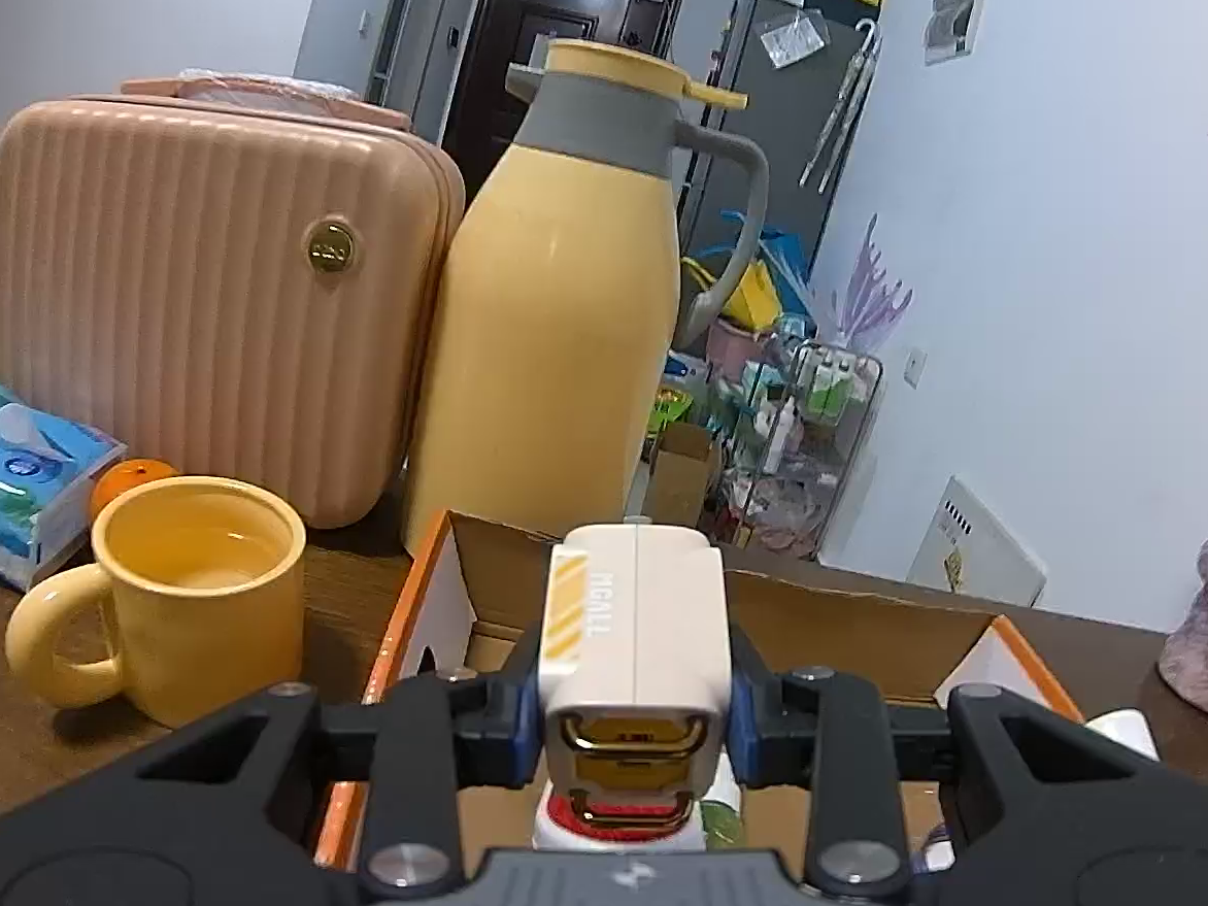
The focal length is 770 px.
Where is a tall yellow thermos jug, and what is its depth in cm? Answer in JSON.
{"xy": [557, 309], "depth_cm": 39.3}
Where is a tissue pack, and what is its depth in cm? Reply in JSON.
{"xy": [1, 476], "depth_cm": 28.8}
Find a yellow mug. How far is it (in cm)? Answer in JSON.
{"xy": [173, 639], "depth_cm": 25.4}
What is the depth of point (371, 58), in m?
2.882
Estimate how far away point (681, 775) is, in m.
0.127
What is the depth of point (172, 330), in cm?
37.5
